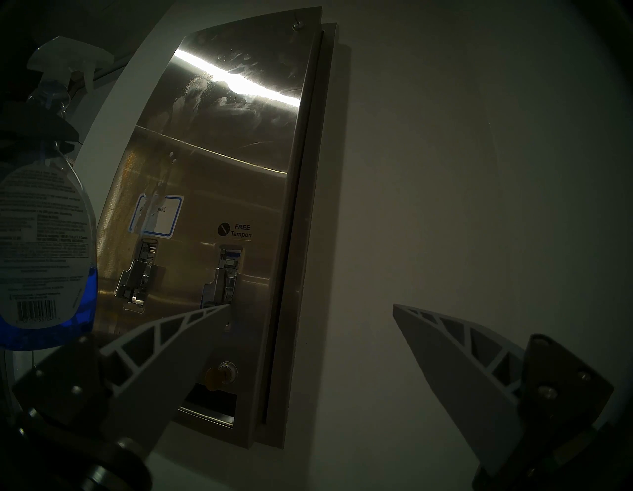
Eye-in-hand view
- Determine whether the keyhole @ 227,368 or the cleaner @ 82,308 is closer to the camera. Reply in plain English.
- Depth-wise, of the keyhole @ 227,368 and the cleaner @ 82,308, the nearer is the cleaner.
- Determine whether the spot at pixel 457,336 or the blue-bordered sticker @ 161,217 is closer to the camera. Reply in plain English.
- Depth-wise, of the spot at pixel 457,336 and the blue-bordered sticker @ 161,217, the nearer is the spot at pixel 457,336.
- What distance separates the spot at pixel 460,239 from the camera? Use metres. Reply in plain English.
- Looking through the camera, the spot at pixel 460,239 is about 0.28 m away.
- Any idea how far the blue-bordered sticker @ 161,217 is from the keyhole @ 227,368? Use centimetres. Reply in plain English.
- Taking depth into account, the blue-bordered sticker @ 161,217 and the keyhole @ 227,368 are 21 cm apart.
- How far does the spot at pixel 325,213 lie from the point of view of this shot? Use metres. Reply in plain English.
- The spot at pixel 325,213 is at a depth of 0.32 m.
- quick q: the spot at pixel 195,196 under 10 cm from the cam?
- nope
